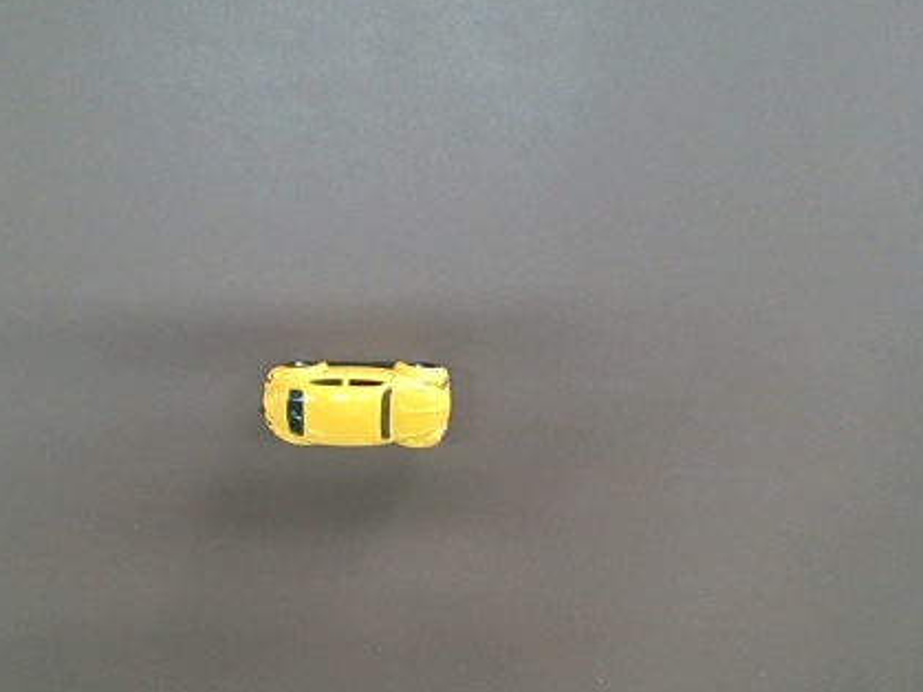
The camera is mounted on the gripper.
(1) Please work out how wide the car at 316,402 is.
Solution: 4.7 centimetres
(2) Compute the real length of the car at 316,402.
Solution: 10.4 centimetres
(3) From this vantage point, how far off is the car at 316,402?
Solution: 46.4 centimetres
